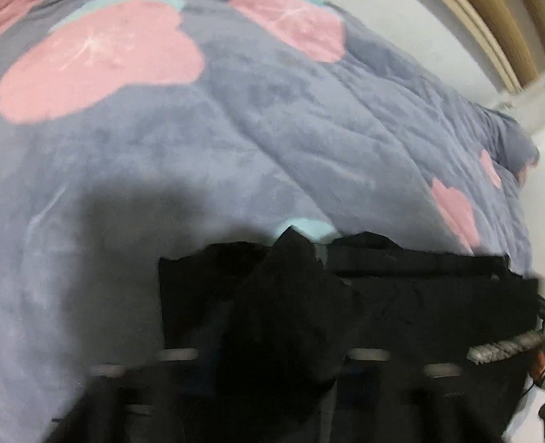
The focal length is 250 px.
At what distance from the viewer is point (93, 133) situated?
142mm

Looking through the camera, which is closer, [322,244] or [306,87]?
[322,244]

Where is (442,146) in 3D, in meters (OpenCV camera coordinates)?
(0.327, -0.153, 0.388)

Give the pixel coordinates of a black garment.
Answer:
(423, 301)

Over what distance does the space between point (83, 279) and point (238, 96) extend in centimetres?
19.7

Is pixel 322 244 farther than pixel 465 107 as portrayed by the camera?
No

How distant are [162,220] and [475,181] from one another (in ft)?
1.961

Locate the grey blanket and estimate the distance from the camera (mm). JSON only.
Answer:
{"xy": [241, 127], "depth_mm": 203}

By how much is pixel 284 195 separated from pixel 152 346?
145mm

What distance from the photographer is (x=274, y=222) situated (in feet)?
0.605

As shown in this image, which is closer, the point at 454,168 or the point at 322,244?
the point at 322,244

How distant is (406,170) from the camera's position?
29.8 cm

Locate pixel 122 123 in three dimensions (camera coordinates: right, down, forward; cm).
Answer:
(-11.4, -7.7, 15.6)

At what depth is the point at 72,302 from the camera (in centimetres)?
10.8

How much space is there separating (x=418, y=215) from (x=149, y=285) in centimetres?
30.0

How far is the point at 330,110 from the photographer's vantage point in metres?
0.270

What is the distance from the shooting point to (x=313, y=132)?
9.50 inches

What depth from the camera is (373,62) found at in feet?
1.214

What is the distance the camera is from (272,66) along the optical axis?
25.2cm
